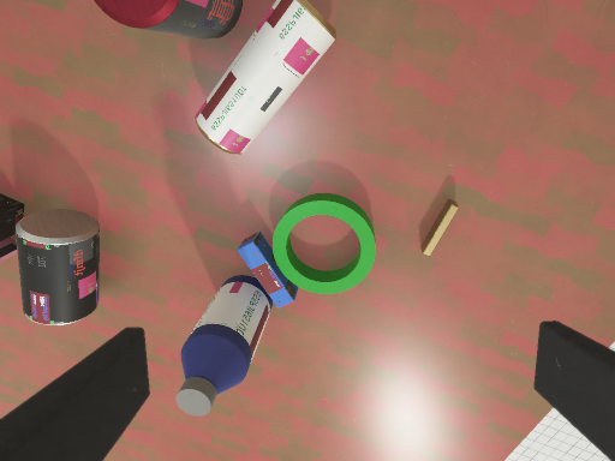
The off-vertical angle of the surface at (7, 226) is 0 deg.
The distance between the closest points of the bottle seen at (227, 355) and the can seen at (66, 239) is 13.3 centimetres.
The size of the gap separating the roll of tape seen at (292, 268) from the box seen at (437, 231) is 4.6 centimetres.
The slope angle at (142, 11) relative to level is 0 deg.
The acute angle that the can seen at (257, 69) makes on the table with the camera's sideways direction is 49 deg.
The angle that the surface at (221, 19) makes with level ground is 90 deg.
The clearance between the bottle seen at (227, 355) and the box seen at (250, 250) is 1.1 centimetres.
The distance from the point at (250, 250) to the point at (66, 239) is 18.1 centimetres.
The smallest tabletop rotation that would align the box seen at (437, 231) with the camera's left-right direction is 69 deg.
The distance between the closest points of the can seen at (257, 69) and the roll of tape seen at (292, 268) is 7.0 centimetres.
